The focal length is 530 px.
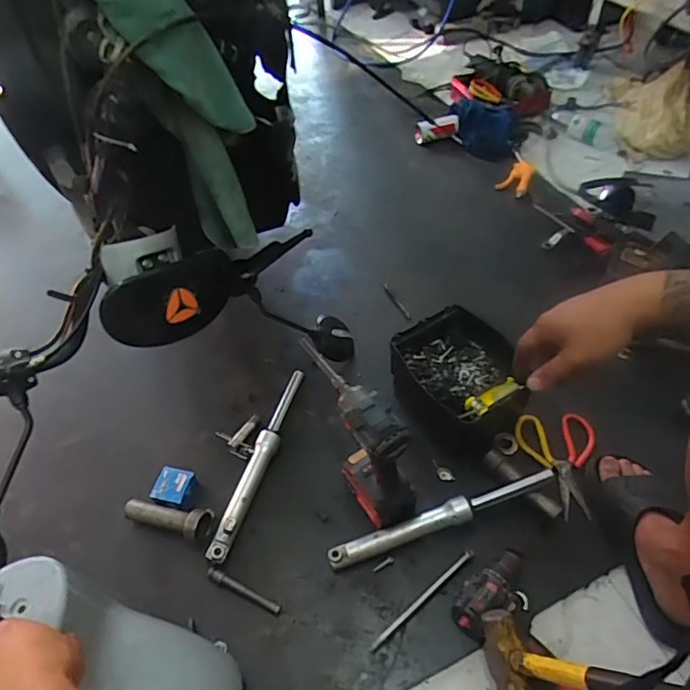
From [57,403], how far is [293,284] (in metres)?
0.566

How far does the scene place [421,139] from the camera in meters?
1.707

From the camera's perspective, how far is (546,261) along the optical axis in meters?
1.327

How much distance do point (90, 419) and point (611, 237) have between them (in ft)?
4.212

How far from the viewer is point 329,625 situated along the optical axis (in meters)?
0.806

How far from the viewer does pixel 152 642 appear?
2.293 ft

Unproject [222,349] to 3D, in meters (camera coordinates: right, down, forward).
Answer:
(-0.259, 0.009, 1.112)

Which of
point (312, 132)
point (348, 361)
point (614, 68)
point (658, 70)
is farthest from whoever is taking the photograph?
point (614, 68)

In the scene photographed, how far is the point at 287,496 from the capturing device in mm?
954

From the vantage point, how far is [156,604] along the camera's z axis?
85.3 cm

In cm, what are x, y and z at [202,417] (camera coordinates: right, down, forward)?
(-28.0, 14.2, 103.9)

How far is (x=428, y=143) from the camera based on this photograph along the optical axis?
1724mm

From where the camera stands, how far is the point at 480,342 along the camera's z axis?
102.1 centimetres

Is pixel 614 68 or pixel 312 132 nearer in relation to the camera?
pixel 312 132

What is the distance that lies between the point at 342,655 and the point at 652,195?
47.85 inches

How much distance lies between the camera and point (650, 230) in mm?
1199

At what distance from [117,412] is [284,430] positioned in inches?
12.76

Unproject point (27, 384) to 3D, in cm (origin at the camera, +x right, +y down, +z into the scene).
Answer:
(-42.9, 5.3, 71.3)

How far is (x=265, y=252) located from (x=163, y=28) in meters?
0.455

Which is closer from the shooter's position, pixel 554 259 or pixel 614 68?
pixel 554 259

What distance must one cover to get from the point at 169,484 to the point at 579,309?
29.07 inches

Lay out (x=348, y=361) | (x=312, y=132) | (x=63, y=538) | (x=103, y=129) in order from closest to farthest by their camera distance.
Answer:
1. (x=103, y=129)
2. (x=63, y=538)
3. (x=348, y=361)
4. (x=312, y=132)

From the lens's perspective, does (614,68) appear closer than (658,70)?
No
